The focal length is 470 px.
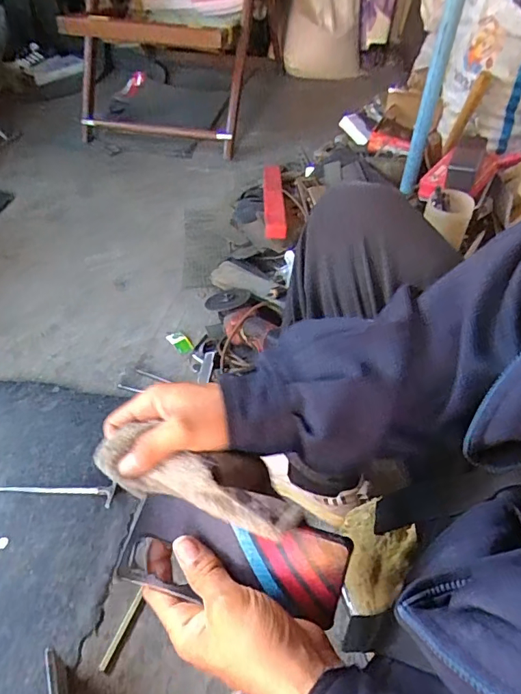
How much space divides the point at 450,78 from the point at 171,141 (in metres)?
0.749

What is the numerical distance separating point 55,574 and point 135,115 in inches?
51.83

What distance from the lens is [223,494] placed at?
1.080 feet

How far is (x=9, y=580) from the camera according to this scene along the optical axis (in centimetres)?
67.2

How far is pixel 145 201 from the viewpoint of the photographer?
1.294m

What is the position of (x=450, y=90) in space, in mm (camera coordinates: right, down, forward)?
(368, -496, 901)

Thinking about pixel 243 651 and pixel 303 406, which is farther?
pixel 303 406

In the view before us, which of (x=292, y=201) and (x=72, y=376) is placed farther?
(x=292, y=201)

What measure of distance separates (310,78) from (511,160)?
69.5 centimetres

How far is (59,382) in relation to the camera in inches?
36.26

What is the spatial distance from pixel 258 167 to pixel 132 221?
37.6 cm

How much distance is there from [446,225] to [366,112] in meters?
0.474

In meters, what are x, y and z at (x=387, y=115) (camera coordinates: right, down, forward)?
(0.273, -0.499, 1.005)

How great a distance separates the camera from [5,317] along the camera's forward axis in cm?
101.8

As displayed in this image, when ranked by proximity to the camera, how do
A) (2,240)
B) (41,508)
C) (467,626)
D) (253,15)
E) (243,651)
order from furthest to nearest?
(2,240) → (253,15) → (41,508) → (243,651) → (467,626)

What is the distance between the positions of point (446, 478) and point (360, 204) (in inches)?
11.37

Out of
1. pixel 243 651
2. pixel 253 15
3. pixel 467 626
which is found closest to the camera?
pixel 467 626

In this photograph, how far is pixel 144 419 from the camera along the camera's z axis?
376mm

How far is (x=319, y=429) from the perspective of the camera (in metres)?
0.347

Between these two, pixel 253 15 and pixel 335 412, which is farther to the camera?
pixel 253 15

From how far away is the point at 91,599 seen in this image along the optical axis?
2.181 feet

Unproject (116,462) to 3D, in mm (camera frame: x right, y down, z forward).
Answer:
(-112, 89, 362)

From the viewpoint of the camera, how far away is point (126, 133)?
1.324 metres
